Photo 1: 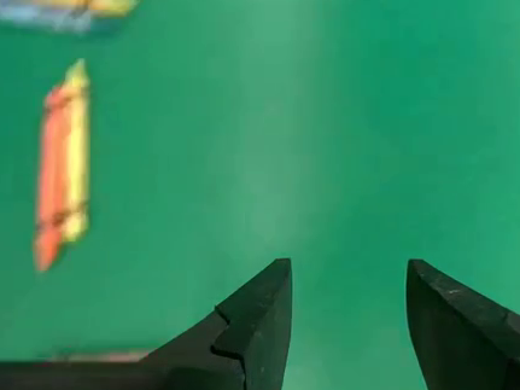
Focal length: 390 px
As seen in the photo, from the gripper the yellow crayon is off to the left.
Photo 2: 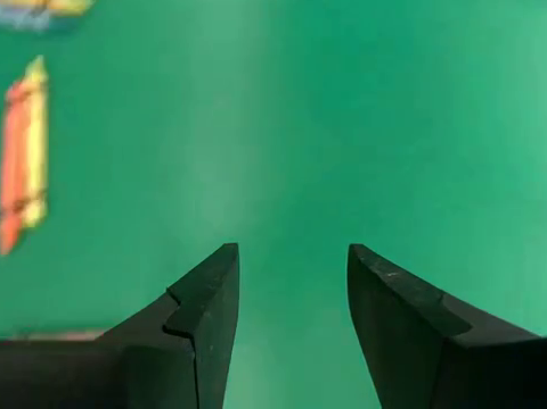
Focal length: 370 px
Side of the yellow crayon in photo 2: left.
